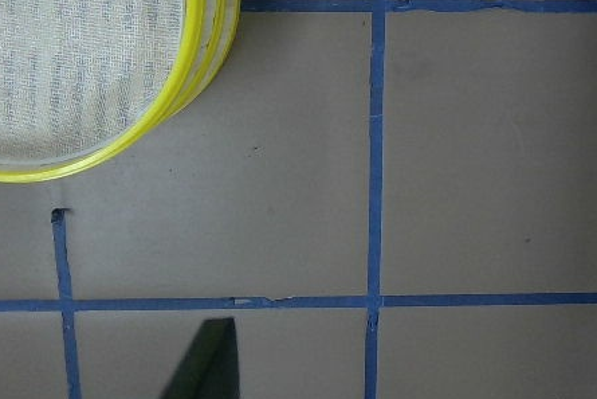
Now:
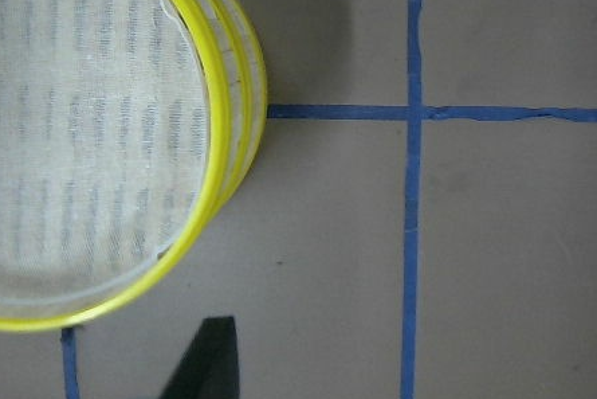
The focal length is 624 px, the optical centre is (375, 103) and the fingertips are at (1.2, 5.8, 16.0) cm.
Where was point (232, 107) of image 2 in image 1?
out of view
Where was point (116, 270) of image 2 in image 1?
[102, 136]
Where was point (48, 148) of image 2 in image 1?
[36, 20]
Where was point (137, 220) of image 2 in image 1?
[121, 88]
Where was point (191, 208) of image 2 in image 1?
[169, 75]
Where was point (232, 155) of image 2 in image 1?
[207, 27]
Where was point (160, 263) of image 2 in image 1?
[137, 125]
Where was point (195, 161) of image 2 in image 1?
[173, 32]
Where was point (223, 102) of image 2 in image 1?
out of view
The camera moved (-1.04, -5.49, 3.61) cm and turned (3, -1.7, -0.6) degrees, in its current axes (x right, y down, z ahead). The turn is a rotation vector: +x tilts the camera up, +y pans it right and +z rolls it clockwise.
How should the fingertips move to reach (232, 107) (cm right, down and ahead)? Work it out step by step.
Match in image 1: out of view, so can't triangulate
Depth ≈ 32.7 cm
Right of the camera = (x - centre x) * depth / focal length = (232 - 375) * 32.7 / 624 = -7.5 cm
Down from the camera = (y - centre y) * depth / focal length = (107 - 103) * 32.7 / 624 = 0.2 cm
From the fingertips = (right, down, depth) - fingertips = (-7.5, 0.2, 32.7) - (1.2, 5.8, 16.0) = (-8.7, -5.6, 16.7) cm
Between the fingers? no
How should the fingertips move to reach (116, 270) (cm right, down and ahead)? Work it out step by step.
Match in image 1: (102, 136)
Lens distortion: small
Without the rotation = (102, 136) rotated by (-3, 1.7, 0.6) degrees = (122, 166)
Disparity in y = 166 - 270 = -104 px
Pixels from centre = 166 - 103 = 63 px
Depth = (focal length * move down - pixels from centre * move ahead) / disparity = (624 * (-5.49) - 63 * 3.61) / (-104) = (-3425.76 - 227.43) / (-104) = -3653.19 / (-104) = 35.1 cm
Right of the camera = (x - centre x) * depth / focal length = (116 - 375) * 35.1 / 624 = -14.6 cm
Down from the camera = (y - centre y) * depth / focal length = (270 - 103) * 35.1 / 624 = 9.4 cm
From the fingertips = (right, down, depth) - fingertips = (-14.6, 9.4, 35.1) - (1.2, 5.8, 16.0) = (-15.8, 3.6, 19.1) cm
Between the fingers? no
